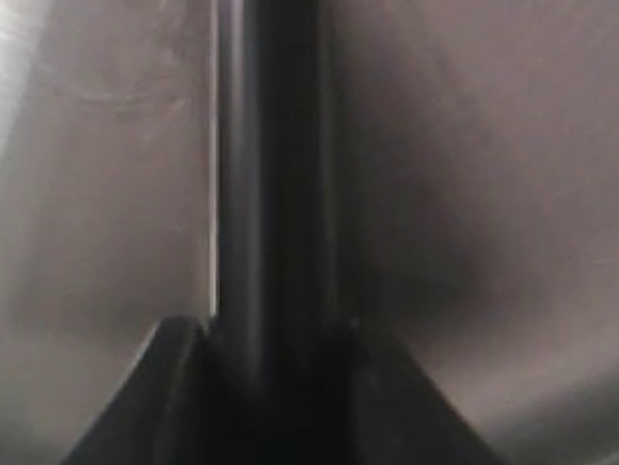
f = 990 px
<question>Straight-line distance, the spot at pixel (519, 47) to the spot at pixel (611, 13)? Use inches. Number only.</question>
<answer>0.5</answer>
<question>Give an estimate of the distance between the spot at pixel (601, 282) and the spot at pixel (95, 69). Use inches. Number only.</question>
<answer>3.1</answer>
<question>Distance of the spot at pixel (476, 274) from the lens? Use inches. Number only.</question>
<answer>5.8</answer>
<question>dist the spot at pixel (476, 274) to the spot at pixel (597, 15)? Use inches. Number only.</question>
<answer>1.6</answer>
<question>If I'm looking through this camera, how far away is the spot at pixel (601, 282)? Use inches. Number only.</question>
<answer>5.8</answer>
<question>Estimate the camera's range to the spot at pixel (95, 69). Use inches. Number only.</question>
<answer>5.6</answer>
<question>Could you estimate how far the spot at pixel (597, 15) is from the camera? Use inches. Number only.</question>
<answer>5.6</answer>
